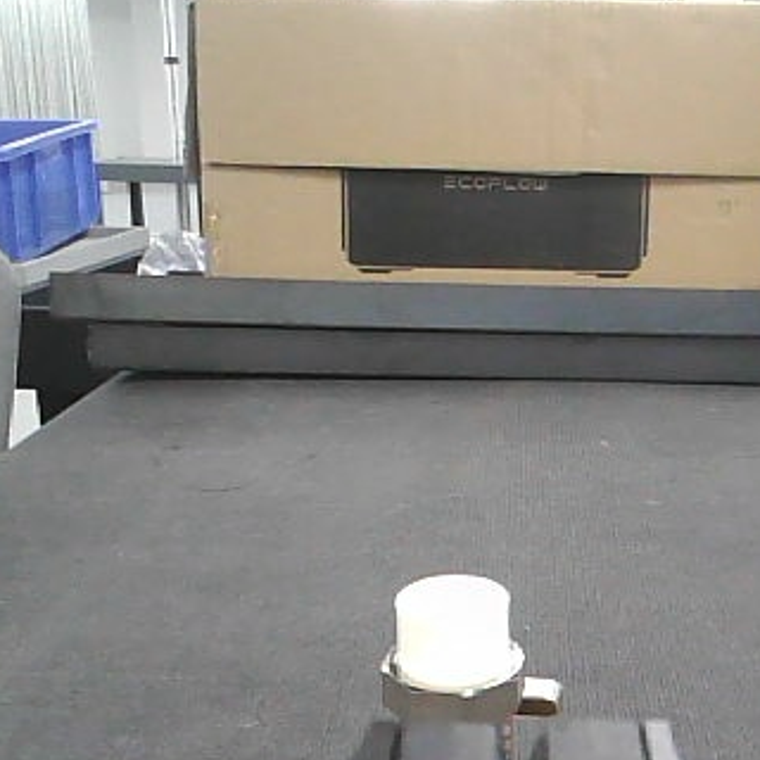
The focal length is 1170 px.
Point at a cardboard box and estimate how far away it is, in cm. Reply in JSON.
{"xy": [390, 138], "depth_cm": 89.4}
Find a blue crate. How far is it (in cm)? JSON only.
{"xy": [10, 184], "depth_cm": 131.6}
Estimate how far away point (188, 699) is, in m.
0.46
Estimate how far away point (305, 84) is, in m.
0.90
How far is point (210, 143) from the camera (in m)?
0.89
